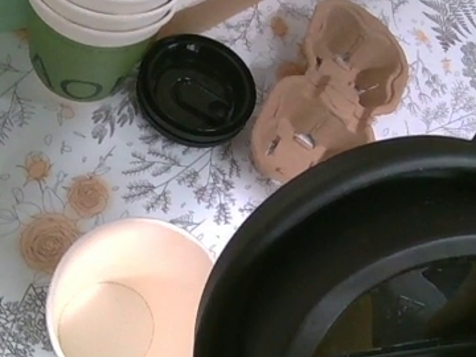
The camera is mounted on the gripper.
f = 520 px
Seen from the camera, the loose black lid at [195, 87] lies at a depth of 40.5 centimeters.
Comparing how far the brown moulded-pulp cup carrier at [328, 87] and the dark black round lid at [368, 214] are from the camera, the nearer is the dark black round lid.
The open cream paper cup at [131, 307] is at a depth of 34.9 centimeters.
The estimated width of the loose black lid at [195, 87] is 8.9 centimeters.
